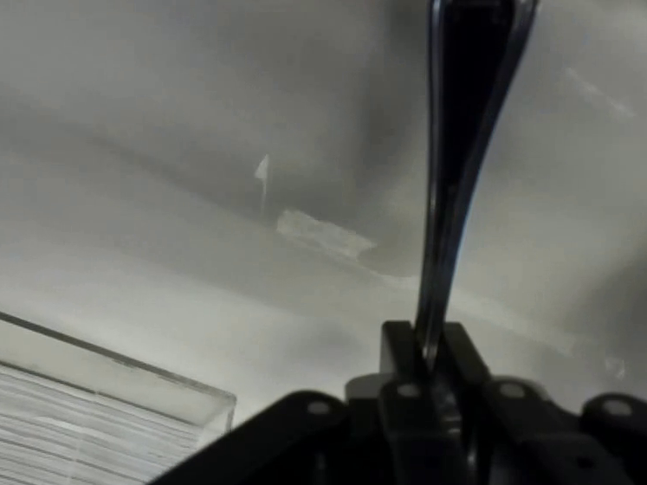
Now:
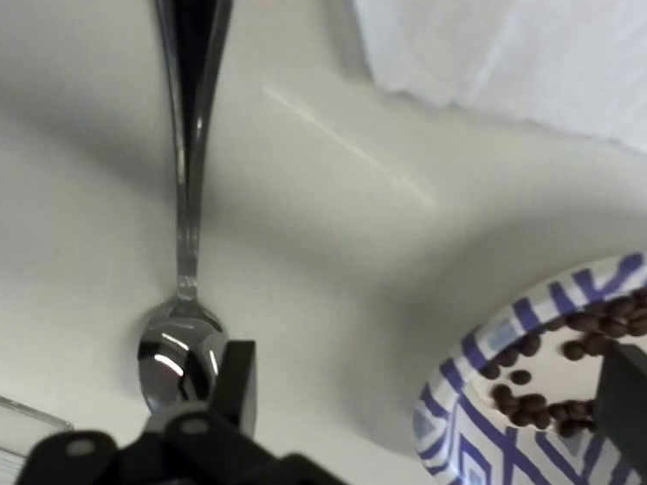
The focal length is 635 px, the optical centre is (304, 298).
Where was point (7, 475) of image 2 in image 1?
[174, 443]
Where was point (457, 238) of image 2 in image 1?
out of view
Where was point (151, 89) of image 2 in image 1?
[343, 48]
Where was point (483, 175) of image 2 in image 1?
out of view
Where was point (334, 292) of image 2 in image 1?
[550, 277]
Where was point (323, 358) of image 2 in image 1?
[522, 343]
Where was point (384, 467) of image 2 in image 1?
hidden
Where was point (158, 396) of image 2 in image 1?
hidden
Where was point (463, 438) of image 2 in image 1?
out of view
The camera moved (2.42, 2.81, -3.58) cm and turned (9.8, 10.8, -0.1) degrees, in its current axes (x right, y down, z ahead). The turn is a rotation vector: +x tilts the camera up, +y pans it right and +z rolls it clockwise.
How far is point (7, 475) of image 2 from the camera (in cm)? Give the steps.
Match in image 1: (174, 443)
Lens distortion: small
Without the rotation = (174, 443) rotated by (-9.8, -10.8, 0.1) degrees = (30, 576)
Shift in y = 576 - 475 = 101 px
Pixels from centre = 576 - 298 = 278 px
Depth = (focal length · move down - pixels from centre · move ahead) / shift = (635 · 2.81 - 278 · (-3.58)) / 101 = (1784.35 - (-995.24)) / 101 = 2779.59 / 101 = 27.5 cm
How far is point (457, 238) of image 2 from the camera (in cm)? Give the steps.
Match in image 1: out of view, so can't triangulate
Depth ≈ 20.9 cm
